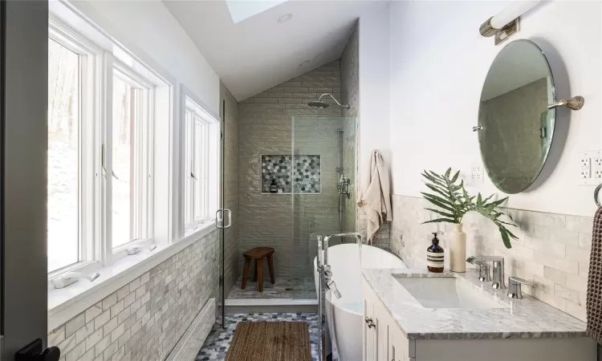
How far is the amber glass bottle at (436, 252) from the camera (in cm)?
159.4
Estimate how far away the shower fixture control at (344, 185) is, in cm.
326.6
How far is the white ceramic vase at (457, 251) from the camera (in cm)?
157.1
